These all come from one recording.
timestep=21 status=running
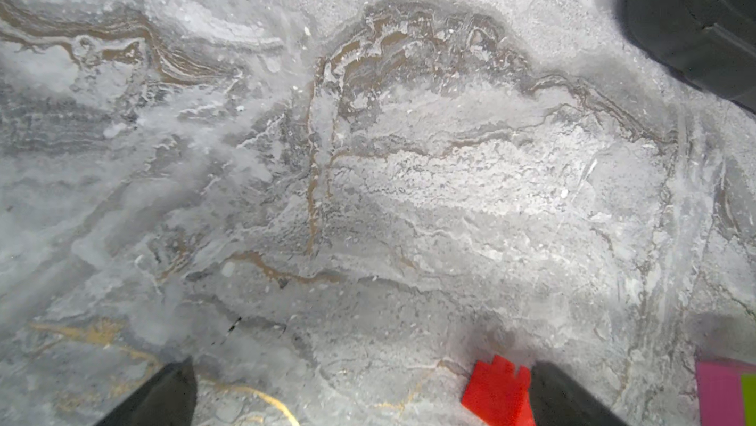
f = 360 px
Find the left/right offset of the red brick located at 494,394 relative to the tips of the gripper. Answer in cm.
right: 5.3
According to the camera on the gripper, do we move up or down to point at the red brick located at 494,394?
down
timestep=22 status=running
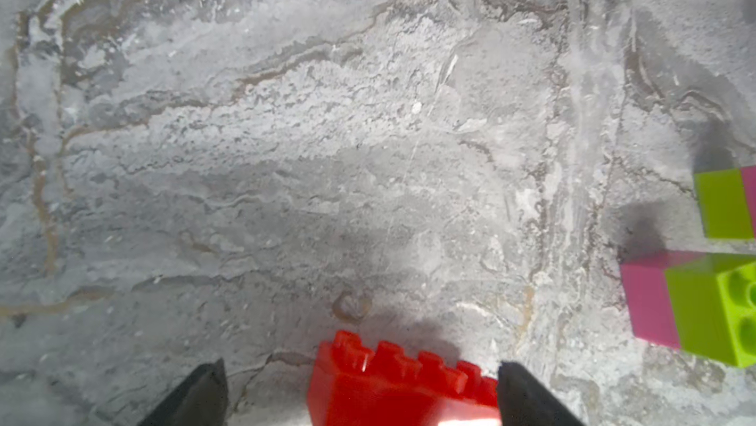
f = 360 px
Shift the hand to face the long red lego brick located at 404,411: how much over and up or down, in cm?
right: 1.2 / down: 1.3
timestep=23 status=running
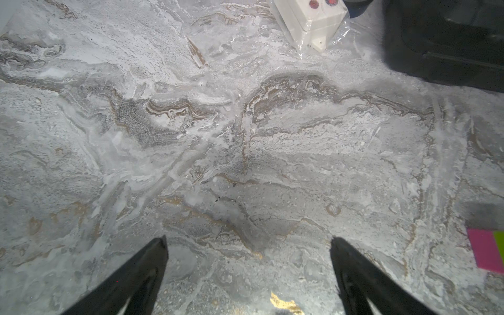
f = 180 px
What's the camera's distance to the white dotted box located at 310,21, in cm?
20.0
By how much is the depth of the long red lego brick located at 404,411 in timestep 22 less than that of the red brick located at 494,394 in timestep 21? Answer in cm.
4.0
